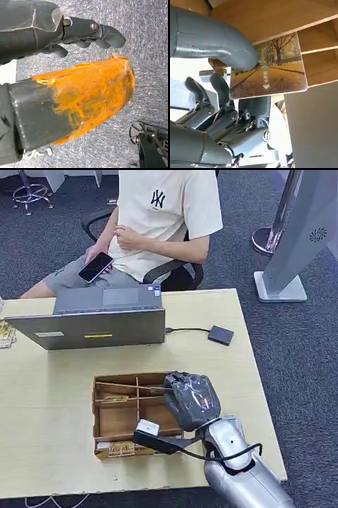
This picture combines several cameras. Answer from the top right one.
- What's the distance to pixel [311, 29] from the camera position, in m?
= 0.142
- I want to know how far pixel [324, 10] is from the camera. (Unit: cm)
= 10.8
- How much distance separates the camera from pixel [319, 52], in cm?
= 15.6
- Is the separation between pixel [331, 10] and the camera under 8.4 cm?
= no
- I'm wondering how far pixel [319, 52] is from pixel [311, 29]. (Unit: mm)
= 26
